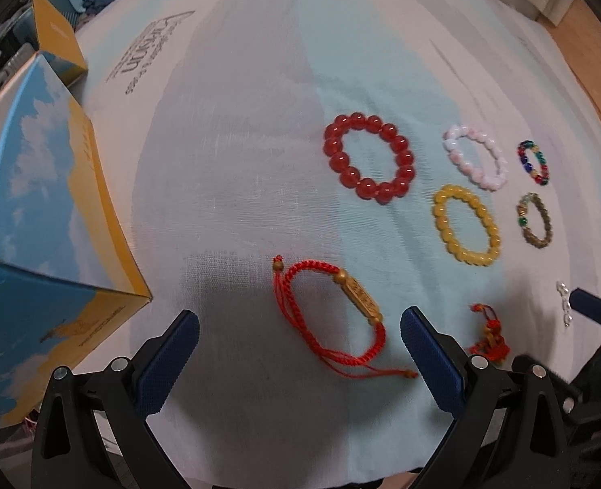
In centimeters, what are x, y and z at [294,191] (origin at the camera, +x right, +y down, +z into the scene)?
(-0.4, -3.5, 16.2)

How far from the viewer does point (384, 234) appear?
158 millimetres

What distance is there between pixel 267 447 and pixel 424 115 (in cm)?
29.1

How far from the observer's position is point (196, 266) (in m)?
0.147

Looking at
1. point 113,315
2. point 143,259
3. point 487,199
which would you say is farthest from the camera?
point 487,199

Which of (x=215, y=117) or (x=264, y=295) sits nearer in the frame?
(x=264, y=295)

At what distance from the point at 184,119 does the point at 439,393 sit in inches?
9.53

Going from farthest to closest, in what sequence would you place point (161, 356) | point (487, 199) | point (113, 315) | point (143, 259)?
point (487, 199)
point (143, 259)
point (113, 315)
point (161, 356)

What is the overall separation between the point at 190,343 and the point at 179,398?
0.233 feet

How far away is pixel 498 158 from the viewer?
6.78 inches

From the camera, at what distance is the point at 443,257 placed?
0.157 metres

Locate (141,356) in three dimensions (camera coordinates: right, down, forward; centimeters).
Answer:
(-5.5, 3.9, 6.7)

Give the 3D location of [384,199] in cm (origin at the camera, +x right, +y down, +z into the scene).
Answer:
(5.8, -3.1, 16.3)

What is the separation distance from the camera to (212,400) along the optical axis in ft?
0.420

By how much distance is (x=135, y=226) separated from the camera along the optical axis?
0.497ft

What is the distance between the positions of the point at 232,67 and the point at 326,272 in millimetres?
216

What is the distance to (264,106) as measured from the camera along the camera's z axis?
18.0 centimetres

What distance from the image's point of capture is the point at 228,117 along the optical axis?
17.6cm

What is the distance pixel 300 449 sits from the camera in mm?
123

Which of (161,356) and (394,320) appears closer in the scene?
(161,356)

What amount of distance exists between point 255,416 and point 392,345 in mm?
98

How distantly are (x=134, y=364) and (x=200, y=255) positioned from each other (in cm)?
9.2
